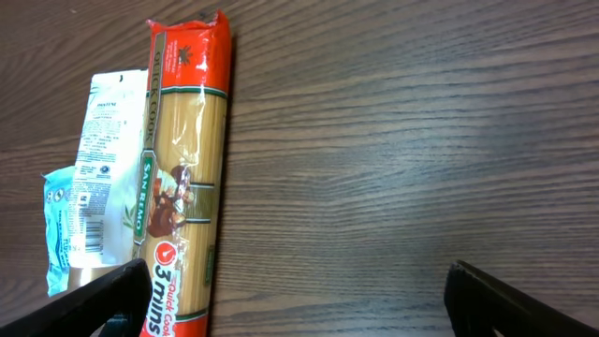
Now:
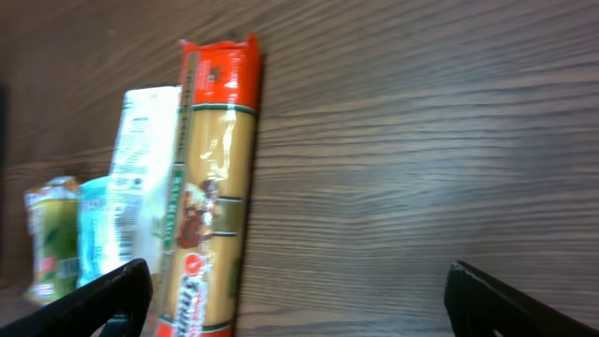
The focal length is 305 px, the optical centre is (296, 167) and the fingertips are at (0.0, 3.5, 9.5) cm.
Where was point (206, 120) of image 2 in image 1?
[176, 104]
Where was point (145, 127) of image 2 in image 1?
[113, 113]
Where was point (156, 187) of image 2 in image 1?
[125, 175]
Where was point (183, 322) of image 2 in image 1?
[156, 312]
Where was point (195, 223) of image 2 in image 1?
[167, 211]
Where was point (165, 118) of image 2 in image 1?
[133, 103]
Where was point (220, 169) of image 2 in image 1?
[191, 155]
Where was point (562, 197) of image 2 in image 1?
[529, 174]
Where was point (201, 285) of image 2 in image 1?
[174, 273]
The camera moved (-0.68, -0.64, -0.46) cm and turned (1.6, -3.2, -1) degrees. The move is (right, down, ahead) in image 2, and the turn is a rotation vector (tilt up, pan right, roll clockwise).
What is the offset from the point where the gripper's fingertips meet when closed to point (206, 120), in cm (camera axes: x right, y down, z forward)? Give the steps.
In image 1: (176, 104)
Lens distortion: small
Corrected for the turn = (176, 104) rotated by (-1.6, 3.2, 1) degrees = (197, 112)
Shift in x = 197 - 206 = -9 px, too small to triangulate
Estimated depth ≈ 25.9 cm
Right of the camera = (x - centre x) · depth / focal length = (206 - 296) · 25.9 / 305 = -7.6 cm
Down from the camera = (y - centre y) · depth / focal length = (120 - 167) · 25.9 / 305 = -4.0 cm
Offset = (right, down, depth) - fingertips = (-7.6, -4.0, 25.9) - (0.0, 3.5, 9.5) = (-7.6, -7.5, 16.4) cm
If I closed now, would that point be between the fingertips? no
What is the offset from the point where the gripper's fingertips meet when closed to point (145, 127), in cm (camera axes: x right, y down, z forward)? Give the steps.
In image 1: (113, 113)
Lens distortion: small
Corrected for the turn = (113, 113) rotated by (-1.6, 3.2, 1) degrees = (137, 120)
Shift in x = 137 - 145 = -8 px, too small to triangulate
Estimated depth ≈ 29.9 cm
Right of the camera = (x - centre x) · depth / focal length = (145 - 296) · 29.9 / 305 = -14.8 cm
Down from the camera = (y - centre y) · depth / focal length = (127 - 167) · 29.9 / 305 = -3.9 cm
Offset = (right, down, depth) - fingertips = (-14.8, -3.9, 29.9) - (0.0, 3.5, 9.5) = (-14.8, -7.4, 20.4) cm
If I closed now, would that point be between the fingertips? no
